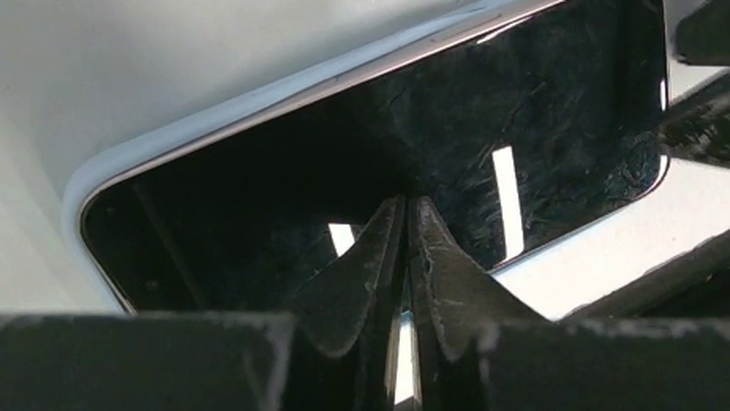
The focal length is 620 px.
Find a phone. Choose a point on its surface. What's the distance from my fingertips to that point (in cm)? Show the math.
Where the fingertips would meet: at (396, 195), depth ≈ 14.9 cm
Phone: at (512, 108), depth ≈ 15.1 cm
Ahead = object depth − fingertip depth = 15.1 − 14.9 = 0.2 cm
Right of the fingertips ≈ 2.8 cm
Down from the fingertips ≈ -2.1 cm
Total distance = √(ahead² + right² + down²) = √(0.2² + 2.8² + (-2.1)²) = 3.5 cm
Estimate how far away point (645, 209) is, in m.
0.201
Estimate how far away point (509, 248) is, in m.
0.169
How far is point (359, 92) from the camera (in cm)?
13.6
